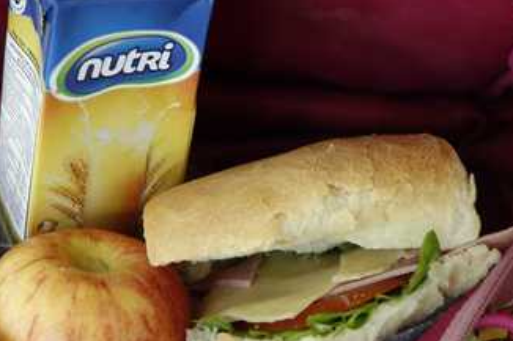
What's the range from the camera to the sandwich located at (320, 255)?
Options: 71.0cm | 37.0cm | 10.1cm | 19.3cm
71.0cm
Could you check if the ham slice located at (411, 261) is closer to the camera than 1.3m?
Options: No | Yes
Yes
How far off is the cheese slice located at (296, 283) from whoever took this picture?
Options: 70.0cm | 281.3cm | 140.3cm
70.0cm
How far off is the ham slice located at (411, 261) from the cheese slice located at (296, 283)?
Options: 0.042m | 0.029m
0.042m
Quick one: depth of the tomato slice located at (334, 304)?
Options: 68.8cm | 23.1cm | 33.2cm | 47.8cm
68.8cm
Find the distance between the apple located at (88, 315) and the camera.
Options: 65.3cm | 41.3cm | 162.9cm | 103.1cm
65.3cm
